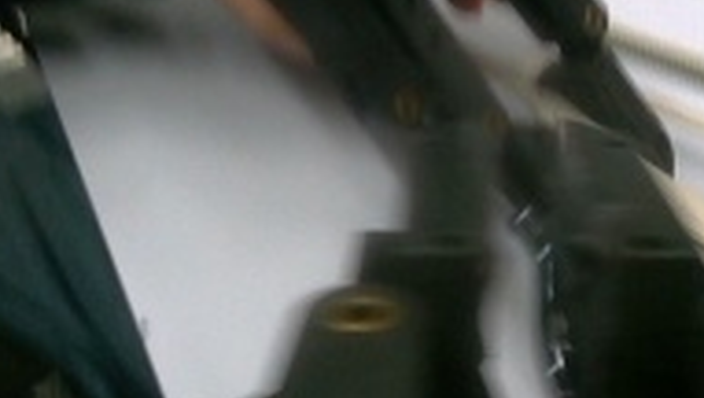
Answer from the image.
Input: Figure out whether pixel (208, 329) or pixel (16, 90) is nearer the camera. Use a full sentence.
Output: Measured from the camera, the closer of pixel (16, 90) and pixel (208, 329) is pixel (208, 329).
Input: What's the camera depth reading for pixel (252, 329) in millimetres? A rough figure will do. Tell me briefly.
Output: The depth at pixel (252, 329) is 222 mm.
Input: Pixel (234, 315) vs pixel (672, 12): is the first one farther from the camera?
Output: no
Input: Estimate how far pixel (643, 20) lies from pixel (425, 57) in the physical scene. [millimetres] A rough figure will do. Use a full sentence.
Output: Pixel (643, 20) lies at a distance from pixel (425, 57) of about 147 mm.
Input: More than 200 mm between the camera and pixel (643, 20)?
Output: yes
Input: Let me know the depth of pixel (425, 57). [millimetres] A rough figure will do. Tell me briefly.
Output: The depth of pixel (425, 57) is 168 mm.
